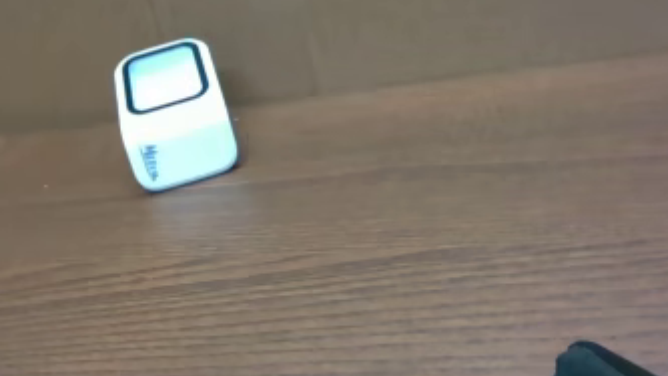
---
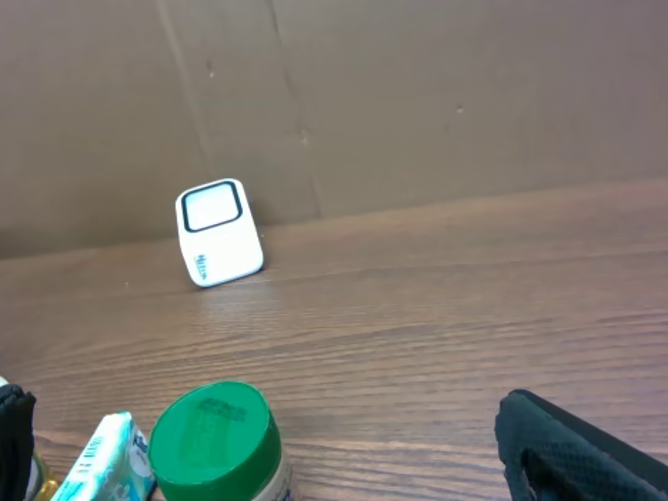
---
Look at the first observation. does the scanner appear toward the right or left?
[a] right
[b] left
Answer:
b
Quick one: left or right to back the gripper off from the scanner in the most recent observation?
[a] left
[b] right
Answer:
b
